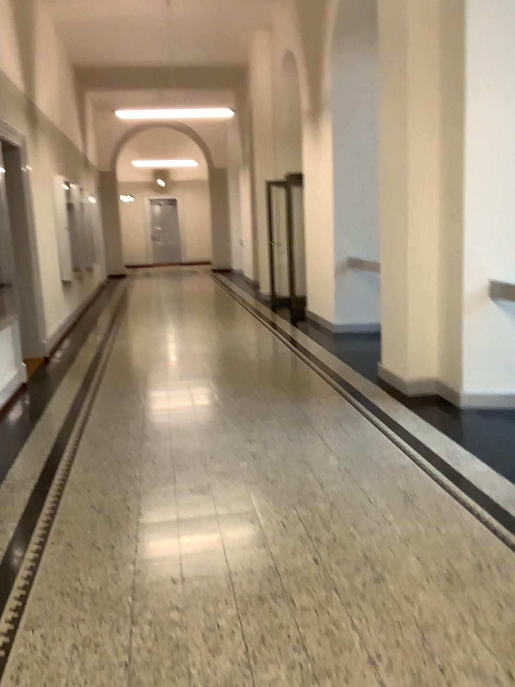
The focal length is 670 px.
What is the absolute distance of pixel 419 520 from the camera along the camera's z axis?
3.24 meters

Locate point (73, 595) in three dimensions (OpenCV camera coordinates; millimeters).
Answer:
(-748, 1017, 2728)

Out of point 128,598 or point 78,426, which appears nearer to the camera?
point 128,598

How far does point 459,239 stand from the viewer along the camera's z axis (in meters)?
4.78

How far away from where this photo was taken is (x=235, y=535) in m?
3.17

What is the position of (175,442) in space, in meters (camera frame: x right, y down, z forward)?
(-0.56, 0.67, 4.55)

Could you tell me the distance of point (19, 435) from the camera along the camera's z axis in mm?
4828

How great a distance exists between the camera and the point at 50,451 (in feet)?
14.7

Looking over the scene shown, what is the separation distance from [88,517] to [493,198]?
3.43 m

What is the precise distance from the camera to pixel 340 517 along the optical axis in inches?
131

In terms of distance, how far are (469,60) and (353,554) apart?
11.6 ft

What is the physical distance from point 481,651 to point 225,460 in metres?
2.14

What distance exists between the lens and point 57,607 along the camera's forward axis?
8.68 feet

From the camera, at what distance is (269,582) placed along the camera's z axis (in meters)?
2.75

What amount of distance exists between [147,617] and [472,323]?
3.27m

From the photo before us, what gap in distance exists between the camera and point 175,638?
2413 mm

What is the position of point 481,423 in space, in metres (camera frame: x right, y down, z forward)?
(1.57, 0.56, 4.69)

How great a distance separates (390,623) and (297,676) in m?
0.44

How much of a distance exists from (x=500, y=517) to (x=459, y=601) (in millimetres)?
782
